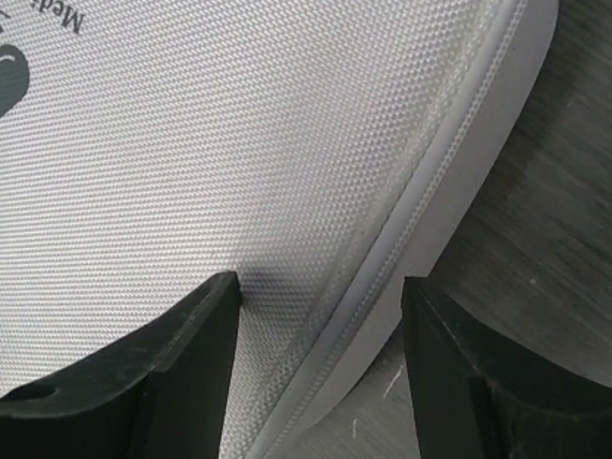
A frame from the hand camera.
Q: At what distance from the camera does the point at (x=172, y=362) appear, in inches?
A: Looks like 3.5 in.
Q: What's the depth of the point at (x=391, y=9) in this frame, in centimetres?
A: About 12.4 cm from the camera.
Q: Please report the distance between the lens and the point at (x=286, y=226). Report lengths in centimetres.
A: About 13.9 cm from the camera.
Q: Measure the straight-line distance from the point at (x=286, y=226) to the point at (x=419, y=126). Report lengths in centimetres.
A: I'd say 3.9 cm.
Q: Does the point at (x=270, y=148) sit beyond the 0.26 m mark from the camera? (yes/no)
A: no
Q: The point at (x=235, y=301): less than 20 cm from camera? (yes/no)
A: yes
